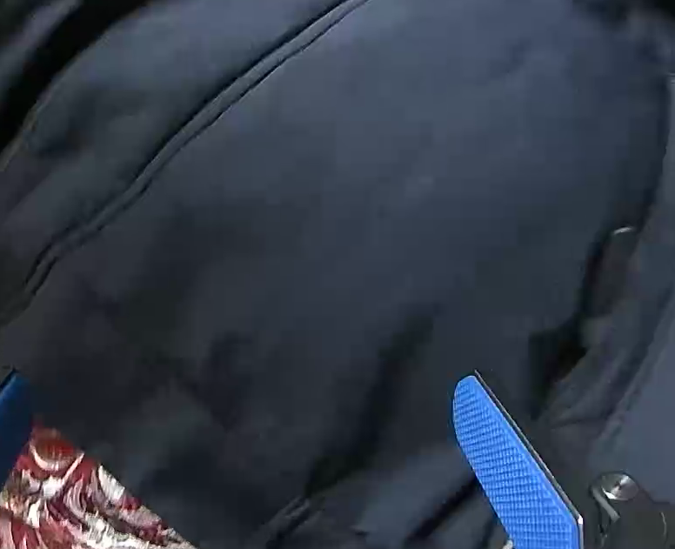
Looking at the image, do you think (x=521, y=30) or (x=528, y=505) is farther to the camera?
(x=521, y=30)

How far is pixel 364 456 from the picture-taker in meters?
0.164

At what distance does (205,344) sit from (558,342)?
121 millimetres

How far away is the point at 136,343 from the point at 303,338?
52 millimetres

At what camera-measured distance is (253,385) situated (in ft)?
0.525

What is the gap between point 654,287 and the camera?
19.2cm

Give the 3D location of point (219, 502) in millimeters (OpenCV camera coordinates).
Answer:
(-35, 73, 156)

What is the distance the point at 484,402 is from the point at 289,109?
0.109 metres

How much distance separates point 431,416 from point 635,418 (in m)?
0.085

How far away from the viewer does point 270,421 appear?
0.160 metres

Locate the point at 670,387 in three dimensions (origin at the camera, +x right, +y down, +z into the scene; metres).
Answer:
(0.132, 0.046, 0.177)

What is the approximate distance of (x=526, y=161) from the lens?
178mm

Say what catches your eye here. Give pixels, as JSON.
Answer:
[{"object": "jacket", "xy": [339, 141]}]

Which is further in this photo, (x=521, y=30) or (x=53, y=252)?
(x=521, y=30)

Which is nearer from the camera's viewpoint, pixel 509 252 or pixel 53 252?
pixel 53 252

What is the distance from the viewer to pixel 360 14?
16.9 cm

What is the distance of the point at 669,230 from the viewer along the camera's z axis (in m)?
0.196

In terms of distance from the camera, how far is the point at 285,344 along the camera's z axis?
0.532 ft
